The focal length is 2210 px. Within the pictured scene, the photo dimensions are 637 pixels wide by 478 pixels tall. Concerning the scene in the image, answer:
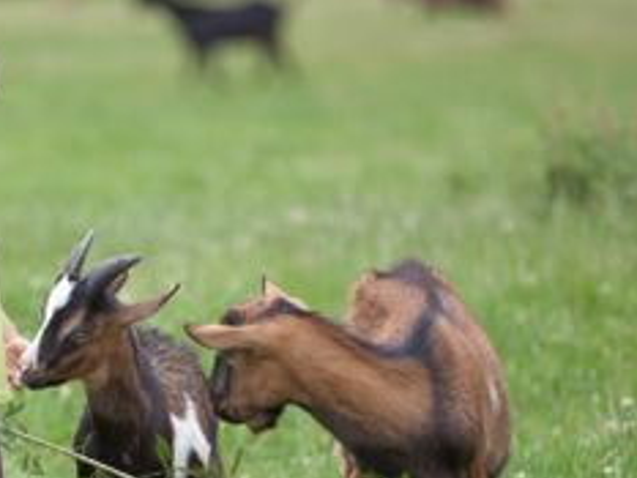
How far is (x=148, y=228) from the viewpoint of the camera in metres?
14.0

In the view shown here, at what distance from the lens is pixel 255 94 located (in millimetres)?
27146

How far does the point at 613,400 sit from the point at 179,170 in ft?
29.7

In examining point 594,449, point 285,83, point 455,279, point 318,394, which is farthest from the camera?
point 285,83

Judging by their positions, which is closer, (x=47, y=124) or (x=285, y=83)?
(x=47, y=124)

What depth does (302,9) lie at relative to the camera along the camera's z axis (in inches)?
1880

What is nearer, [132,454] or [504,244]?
[132,454]

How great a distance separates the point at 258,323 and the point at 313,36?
1302 inches

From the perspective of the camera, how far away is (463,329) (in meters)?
6.34

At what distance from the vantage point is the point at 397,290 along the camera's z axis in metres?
6.47

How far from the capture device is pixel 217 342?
19.2 feet

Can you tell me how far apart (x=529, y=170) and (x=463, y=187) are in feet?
1.92

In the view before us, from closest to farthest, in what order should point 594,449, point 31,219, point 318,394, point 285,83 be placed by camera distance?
1. point 318,394
2. point 594,449
3. point 31,219
4. point 285,83

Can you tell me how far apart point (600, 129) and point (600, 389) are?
4689mm

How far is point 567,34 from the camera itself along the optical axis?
118ft

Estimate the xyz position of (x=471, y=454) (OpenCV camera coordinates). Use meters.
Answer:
(0.41, 0.58, 6.03)

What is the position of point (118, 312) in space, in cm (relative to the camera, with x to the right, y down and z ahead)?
(-57, 21, 631)

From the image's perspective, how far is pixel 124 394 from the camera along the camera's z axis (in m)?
6.63

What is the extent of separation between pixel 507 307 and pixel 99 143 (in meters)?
10.3

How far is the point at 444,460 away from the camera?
237 inches

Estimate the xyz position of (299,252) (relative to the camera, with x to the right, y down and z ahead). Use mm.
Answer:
(-107, 77, 12414)

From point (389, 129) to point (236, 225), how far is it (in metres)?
7.80

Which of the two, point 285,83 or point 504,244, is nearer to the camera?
point 504,244
